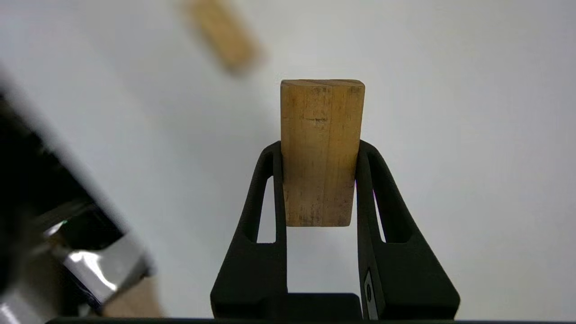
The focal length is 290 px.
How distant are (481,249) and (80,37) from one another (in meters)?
0.448

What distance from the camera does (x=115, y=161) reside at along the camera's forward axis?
271 mm

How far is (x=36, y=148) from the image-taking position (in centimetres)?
26.3

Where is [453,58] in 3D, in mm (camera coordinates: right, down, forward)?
(162, -104, 285)

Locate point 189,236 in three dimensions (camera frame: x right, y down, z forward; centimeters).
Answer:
(-9.7, 7.1, 28.5)

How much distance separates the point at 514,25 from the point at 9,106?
480 mm

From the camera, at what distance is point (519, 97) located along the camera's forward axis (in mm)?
295

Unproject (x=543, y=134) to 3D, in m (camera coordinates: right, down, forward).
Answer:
(0.267, -0.030, 0.301)

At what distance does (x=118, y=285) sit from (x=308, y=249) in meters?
0.189

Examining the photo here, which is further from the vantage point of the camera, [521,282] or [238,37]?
[521,282]

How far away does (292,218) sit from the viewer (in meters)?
0.141

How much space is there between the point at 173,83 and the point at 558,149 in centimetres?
39.6

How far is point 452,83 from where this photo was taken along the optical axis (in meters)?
0.288

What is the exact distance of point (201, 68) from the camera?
26.8 cm

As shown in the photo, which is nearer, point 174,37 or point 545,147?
point 174,37

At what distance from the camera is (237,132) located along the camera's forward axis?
27.7cm

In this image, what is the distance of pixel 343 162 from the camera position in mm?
127

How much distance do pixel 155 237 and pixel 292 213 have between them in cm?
19.9

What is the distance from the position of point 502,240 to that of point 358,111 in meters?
0.299

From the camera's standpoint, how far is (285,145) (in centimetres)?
12.6

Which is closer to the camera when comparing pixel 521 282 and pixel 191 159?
pixel 191 159
